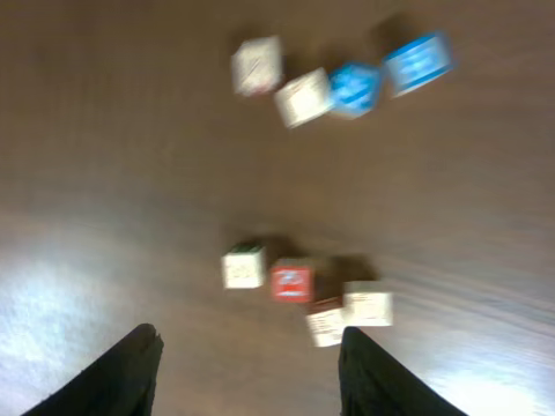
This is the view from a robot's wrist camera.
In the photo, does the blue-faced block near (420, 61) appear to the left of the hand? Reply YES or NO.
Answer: NO
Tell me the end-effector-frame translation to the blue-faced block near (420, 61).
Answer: right 13.0 centimeters, up 5.4 centimeters, forward 23.3 centimeters
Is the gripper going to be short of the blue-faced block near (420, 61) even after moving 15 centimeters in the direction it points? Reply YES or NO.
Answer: YES
